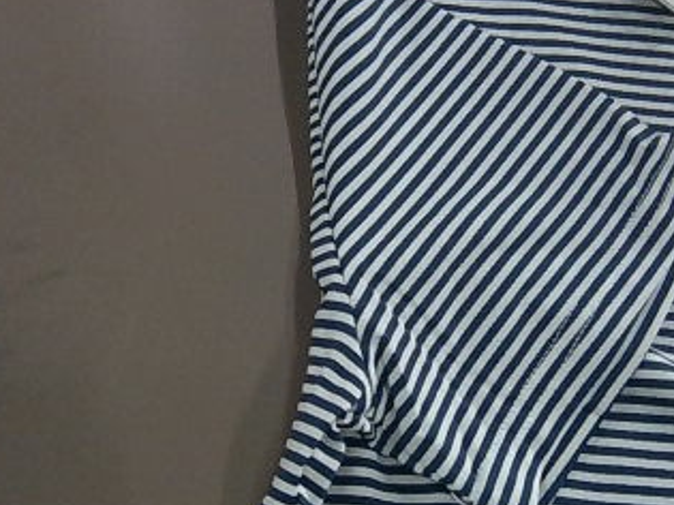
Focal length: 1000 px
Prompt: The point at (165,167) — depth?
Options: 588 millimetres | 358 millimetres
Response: 358 millimetres

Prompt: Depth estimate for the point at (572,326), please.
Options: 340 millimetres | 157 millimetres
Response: 340 millimetres

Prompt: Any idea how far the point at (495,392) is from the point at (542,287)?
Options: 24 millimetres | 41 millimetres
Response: 41 millimetres

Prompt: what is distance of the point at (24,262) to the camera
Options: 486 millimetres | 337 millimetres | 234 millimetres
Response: 337 millimetres

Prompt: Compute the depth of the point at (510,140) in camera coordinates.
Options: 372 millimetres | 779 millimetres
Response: 372 millimetres

